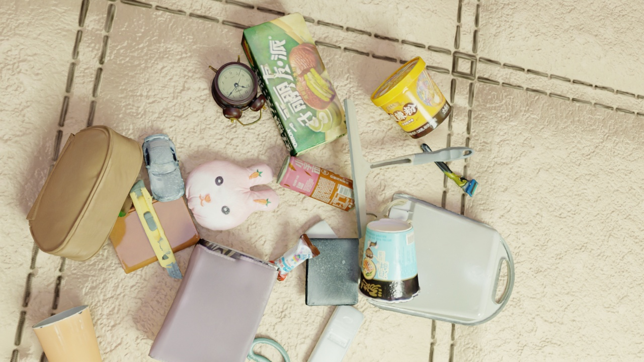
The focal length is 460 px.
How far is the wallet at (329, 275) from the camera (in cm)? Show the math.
Opposite edges: (332, 238), (332, 305)
Real size: about 12.0 cm
Size in the image = 305 - 238 = 67 px
Depth = focal length * real size / size in the image = 460 * 12.0 / 67 = 82.4 cm
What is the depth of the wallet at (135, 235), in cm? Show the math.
Opposite edges: (113, 247), (190, 214)
Real size: about 14.0 cm
Size in the image = sqrt((190 - 113)^2 + (247 - 214)^2) = 84 px
Depth = focal length * real size / size in the image = 460 * 14.0 / 84 = 76.7 cm
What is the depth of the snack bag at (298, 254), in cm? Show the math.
Opposite edges: (277, 279), (318, 249)
Real size: about 8.8 cm
Size in the image = sqrt((318 - 277)^2 + (279 - 249)^2) = 51 px
Depth = focal length * real size / size in the image = 460 * 8.8 / 51 = 79.4 cm
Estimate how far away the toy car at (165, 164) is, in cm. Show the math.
Opposite edges: (157, 134), (171, 201)
Real size: about 11.4 cm
Size in the image = sqrt((171 - 157)^2 + (201 - 134)^2) = 68 px
Depth = focal length * real size / size in the image = 460 * 11.4 / 68 = 77.1 cm
